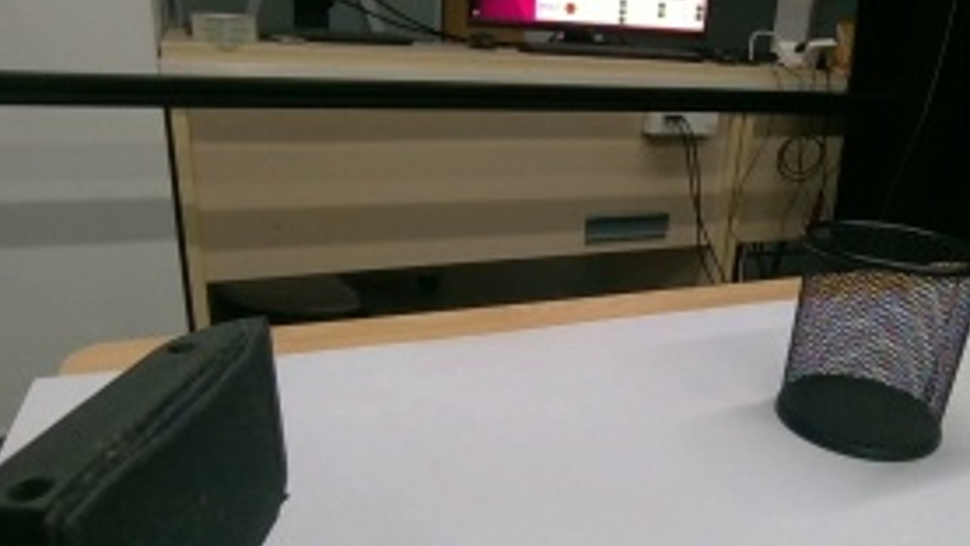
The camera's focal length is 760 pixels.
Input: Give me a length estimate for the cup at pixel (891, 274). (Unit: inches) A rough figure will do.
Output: Approximately 5 in.
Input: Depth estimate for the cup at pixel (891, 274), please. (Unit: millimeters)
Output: Approximately 331 mm.
